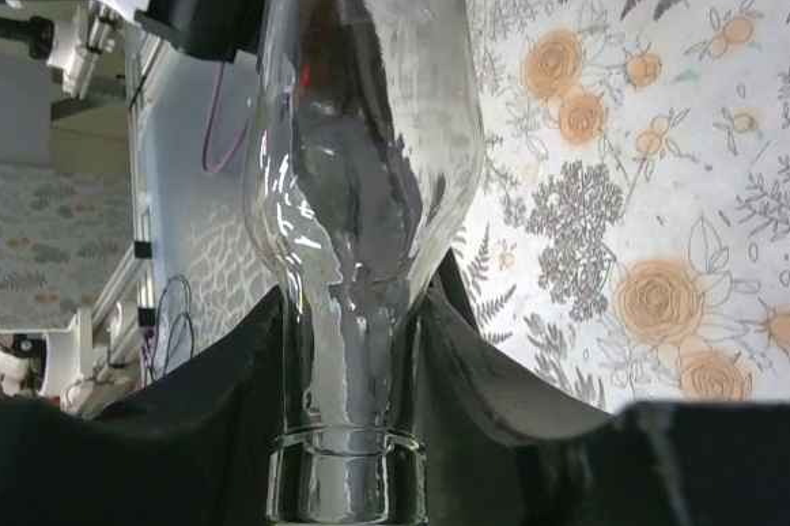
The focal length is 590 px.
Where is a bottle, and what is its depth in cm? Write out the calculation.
Location: (363, 161)
Edges: (245, 193), (461, 220)
Apparent size = √((461 - 245)² + (220 - 193)²) = 218 px
Actual size ≈ 4.6 cm
Distance = focal length · actual size / apparent size = 590 · 4.6 / 218 = 12.4 cm
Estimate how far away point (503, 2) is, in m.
0.376
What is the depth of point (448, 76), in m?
0.128
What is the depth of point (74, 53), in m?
1.357
